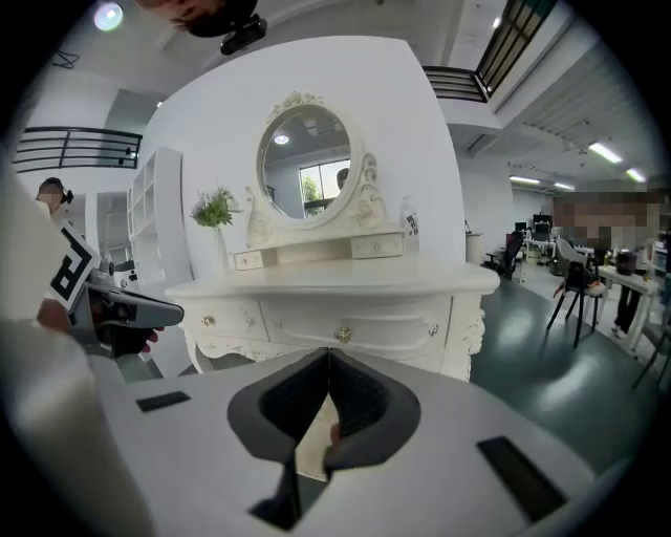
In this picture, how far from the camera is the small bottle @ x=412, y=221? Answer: 52.2 cm
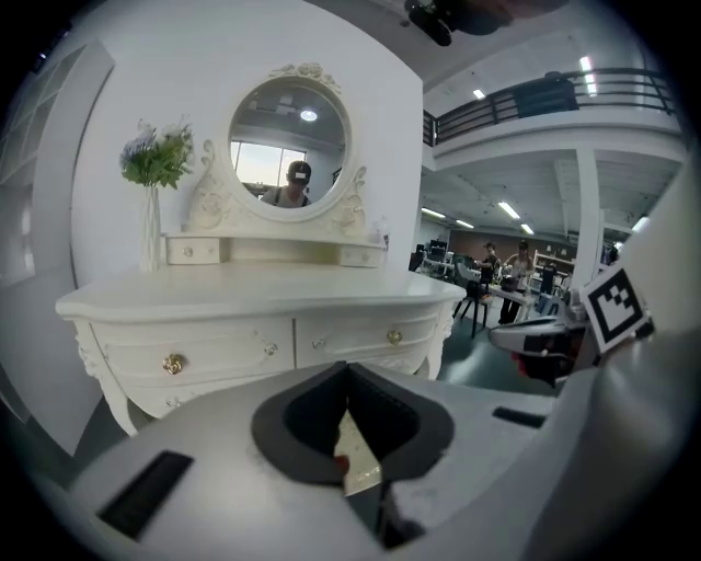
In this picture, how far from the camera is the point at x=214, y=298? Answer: 20.1 cm
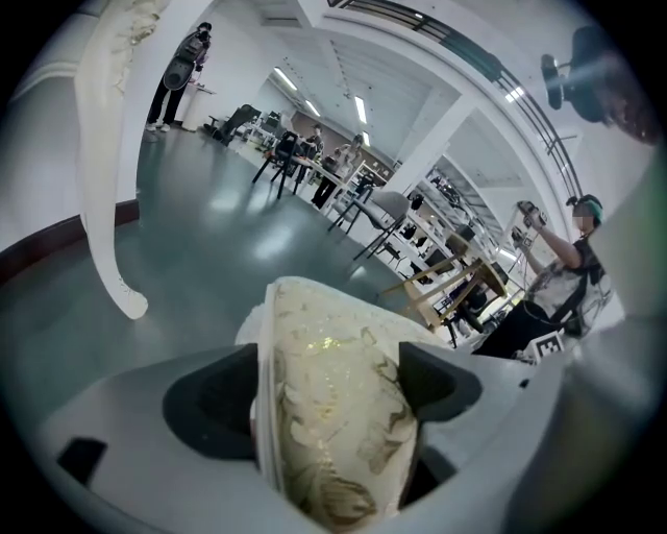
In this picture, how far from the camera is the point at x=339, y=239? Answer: 163.2 cm
